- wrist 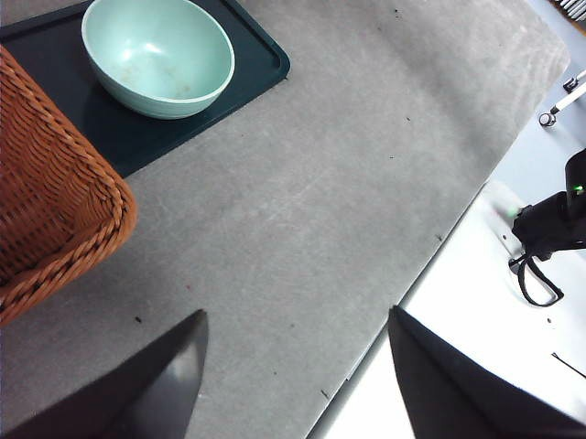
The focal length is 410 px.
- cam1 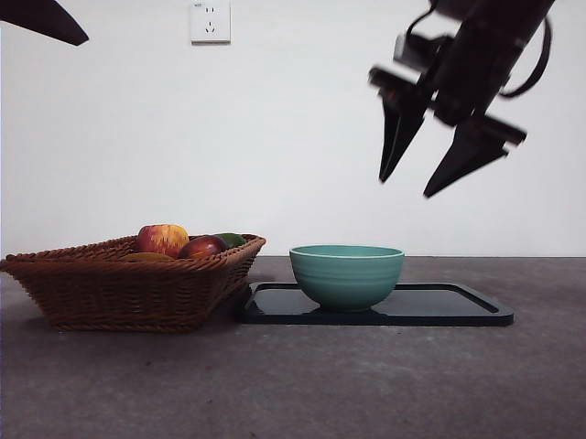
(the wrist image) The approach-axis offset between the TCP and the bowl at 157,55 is 12.8 inches.
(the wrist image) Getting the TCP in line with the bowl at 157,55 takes 5.4 inches left and 3.1 inches up.
